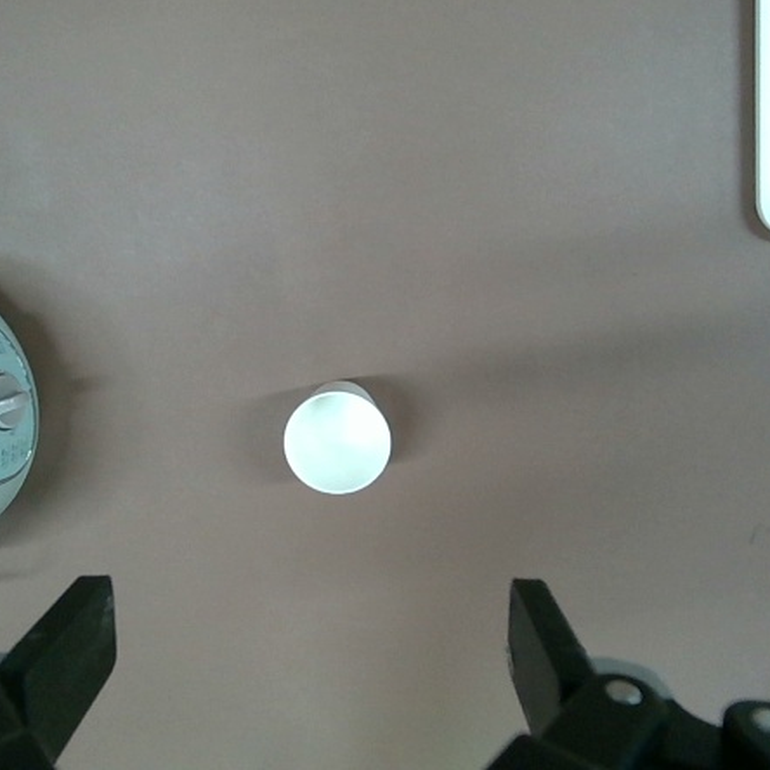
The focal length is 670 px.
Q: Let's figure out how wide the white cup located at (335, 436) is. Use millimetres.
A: 79mm.
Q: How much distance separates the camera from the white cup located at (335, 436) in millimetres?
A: 485mm.
